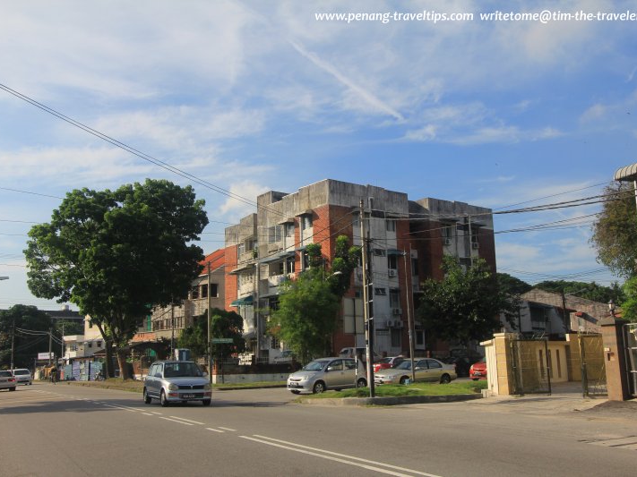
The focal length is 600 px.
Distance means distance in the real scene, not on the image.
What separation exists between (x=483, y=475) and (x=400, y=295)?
43.4 m

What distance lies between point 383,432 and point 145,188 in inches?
1515

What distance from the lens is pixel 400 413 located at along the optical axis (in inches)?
705

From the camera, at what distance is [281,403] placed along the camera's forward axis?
957 inches

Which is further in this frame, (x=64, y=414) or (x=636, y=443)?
(x=64, y=414)

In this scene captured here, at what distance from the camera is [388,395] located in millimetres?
22682

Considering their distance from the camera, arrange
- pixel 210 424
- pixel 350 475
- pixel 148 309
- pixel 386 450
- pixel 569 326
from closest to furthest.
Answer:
1. pixel 350 475
2. pixel 386 450
3. pixel 210 424
4. pixel 148 309
5. pixel 569 326

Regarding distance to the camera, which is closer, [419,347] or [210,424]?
[210,424]

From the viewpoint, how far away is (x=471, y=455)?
9.55 metres

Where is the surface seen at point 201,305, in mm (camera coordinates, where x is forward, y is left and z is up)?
(64791, 12547, -7191)

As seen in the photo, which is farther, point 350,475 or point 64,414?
point 64,414

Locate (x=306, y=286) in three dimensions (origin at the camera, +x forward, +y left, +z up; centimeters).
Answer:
(4076, 78, -326)

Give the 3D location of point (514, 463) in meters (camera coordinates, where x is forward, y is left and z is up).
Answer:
(8.89, -2.89, -3.31)

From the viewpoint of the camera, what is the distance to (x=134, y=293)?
147 ft

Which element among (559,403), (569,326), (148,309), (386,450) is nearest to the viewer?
(386,450)

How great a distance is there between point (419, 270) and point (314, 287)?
52.7 feet

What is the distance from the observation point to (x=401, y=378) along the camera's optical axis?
97.5 feet

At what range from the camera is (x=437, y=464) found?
348 inches

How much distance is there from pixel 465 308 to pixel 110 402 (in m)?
29.4

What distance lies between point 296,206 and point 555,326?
115ft

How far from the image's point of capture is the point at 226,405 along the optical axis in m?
22.4

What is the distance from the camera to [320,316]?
132 ft

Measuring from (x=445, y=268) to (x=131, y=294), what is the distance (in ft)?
83.1
